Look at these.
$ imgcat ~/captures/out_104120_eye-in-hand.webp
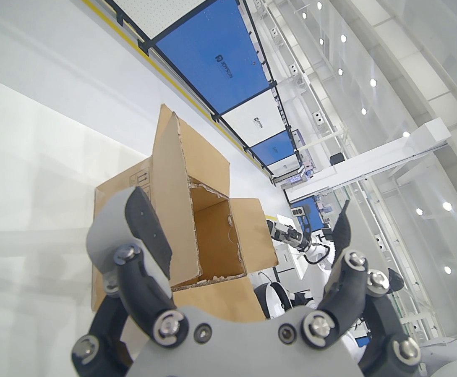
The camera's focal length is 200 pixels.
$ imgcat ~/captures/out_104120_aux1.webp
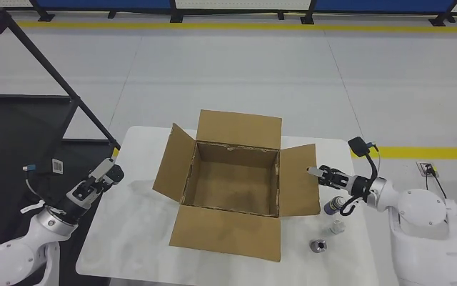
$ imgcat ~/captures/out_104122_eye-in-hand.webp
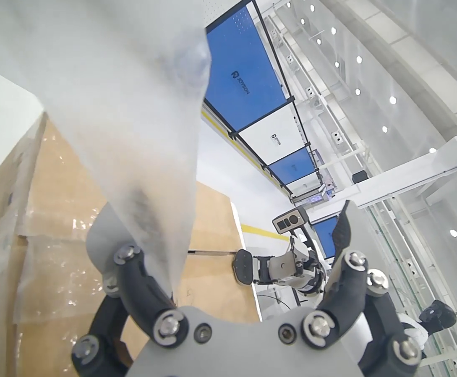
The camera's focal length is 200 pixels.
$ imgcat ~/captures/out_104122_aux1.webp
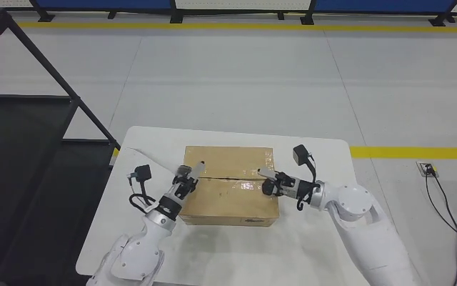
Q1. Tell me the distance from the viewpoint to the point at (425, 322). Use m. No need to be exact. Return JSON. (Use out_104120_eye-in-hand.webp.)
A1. {"estimate_m": 6.3}

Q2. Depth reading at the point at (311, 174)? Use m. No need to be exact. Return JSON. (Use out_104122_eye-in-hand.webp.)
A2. {"estimate_m": 5.1}

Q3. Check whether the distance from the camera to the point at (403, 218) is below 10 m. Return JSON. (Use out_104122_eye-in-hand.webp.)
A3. {"estimate": true}

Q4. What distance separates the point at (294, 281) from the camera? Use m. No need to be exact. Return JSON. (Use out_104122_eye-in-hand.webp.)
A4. {"estimate_m": 0.3}

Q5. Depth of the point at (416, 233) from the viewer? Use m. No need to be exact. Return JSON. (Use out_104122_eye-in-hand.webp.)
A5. {"estimate_m": 6.5}

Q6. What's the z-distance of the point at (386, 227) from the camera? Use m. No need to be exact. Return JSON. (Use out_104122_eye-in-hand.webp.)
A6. {"estimate_m": 6.9}

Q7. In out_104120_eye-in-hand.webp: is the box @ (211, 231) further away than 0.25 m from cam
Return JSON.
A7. {"estimate": true}

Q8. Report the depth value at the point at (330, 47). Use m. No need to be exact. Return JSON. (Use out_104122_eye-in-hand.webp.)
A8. {"estimate_m": 8.4}

